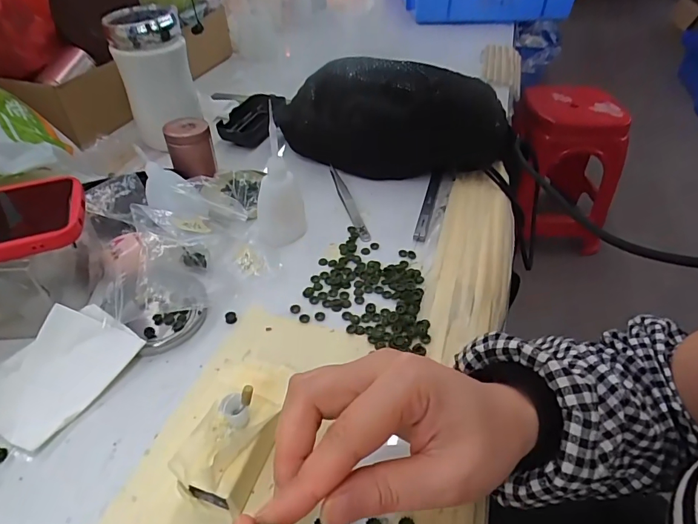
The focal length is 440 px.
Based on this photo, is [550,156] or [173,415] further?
[550,156]

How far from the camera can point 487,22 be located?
100.8 centimetres

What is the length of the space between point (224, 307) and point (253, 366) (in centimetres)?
8.6

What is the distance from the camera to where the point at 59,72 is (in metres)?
0.524

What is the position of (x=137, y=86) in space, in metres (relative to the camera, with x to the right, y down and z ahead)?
(-0.232, -0.192, 0.482)

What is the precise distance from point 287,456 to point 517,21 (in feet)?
3.411

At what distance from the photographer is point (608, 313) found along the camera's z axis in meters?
1.582

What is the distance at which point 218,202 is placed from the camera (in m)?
0.410

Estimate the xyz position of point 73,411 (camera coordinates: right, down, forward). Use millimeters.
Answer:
(-177, 96, 283)

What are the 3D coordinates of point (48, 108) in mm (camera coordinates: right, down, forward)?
(-334, -171, 490)

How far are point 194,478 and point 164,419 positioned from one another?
76mm

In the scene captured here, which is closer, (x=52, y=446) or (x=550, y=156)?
(x=52, y=446)

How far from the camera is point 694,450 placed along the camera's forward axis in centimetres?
29.6

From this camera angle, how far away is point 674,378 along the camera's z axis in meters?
0.306

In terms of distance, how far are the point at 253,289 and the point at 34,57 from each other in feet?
1.278

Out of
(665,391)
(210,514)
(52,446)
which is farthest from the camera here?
(665,391)

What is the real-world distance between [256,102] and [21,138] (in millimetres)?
288

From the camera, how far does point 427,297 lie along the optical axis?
35.8 centimetres

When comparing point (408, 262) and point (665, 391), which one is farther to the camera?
point (408, 262)

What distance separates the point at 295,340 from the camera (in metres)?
0.330

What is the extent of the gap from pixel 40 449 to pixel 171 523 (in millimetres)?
97

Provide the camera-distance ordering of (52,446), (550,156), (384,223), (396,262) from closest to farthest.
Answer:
1. (52,446)
2. (396,262)
3. (384,223)
4. (550,156)

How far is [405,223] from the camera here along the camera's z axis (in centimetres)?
42.7
